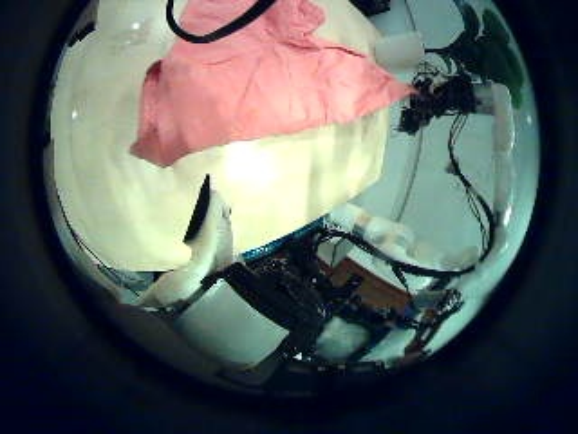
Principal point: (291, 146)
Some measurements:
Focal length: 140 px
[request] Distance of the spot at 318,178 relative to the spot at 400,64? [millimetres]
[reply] 552 millimetres
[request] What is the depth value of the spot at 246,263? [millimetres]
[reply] 318 millimetres
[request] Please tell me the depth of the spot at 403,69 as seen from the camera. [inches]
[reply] 16.0 inches
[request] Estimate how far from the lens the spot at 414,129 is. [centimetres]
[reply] 30.0 centimetres
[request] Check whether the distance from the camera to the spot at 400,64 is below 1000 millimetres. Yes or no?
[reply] yes
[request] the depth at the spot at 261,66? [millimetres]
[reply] 181 millimetres
